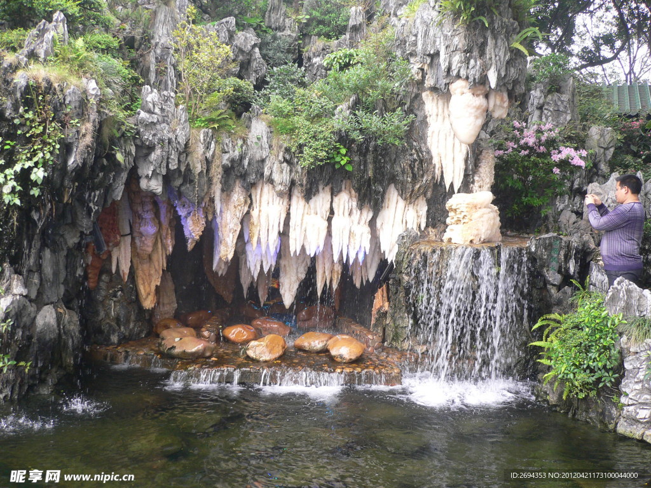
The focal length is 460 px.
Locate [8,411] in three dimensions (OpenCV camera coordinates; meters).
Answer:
(-5.52, 2.92, 7.96)

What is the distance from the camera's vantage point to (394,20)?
14812mm

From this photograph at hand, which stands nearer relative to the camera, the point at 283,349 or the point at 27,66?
the point at 27,66

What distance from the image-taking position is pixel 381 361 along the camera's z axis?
10969 mm

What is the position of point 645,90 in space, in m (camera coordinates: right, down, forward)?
(14.00, -6.71, 19.98)

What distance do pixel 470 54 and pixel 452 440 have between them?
9.25 meters

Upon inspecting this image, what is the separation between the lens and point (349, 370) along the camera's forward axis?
10359mm

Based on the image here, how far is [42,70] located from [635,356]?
39.4 feet

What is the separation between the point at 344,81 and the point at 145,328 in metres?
8.76

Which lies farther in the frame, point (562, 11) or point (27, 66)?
point (562, 11)

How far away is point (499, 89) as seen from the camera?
476 inches

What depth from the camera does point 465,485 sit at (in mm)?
6184

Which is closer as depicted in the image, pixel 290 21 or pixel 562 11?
pixel 290 21

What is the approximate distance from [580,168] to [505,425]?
333 inches

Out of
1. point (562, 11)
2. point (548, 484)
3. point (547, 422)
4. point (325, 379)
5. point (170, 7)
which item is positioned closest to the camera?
point (548, 484)

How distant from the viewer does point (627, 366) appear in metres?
7.74

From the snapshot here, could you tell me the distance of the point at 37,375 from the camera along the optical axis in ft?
29.0

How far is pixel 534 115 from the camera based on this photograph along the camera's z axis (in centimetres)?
1438

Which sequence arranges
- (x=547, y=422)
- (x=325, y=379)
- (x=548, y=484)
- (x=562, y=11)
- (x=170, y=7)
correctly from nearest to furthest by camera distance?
(x=548, y=484)
(x=547, y=422)
(x=325, y=379)
(x=170, y=7)
(x=562, y=11)

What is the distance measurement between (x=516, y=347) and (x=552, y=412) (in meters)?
2.13

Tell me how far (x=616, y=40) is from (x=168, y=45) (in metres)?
20.8

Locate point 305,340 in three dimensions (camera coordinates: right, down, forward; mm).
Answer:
(-513, 2470, 11719)

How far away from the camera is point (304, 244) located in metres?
13.1
